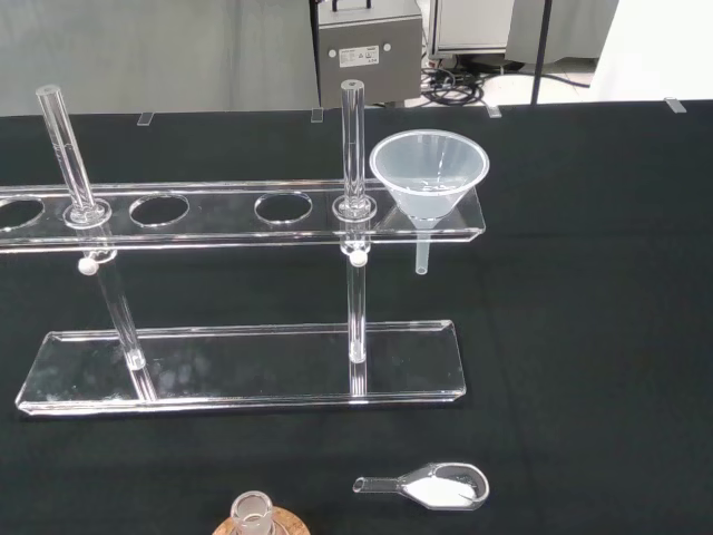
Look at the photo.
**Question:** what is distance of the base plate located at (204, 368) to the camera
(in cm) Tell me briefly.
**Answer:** The camera sees the base plate located at (204, 368) at a depth of 65.0 cm.

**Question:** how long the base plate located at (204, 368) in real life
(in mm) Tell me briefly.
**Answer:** The longest visible dimension of the base plate located at (204, 368) is 407 mm.

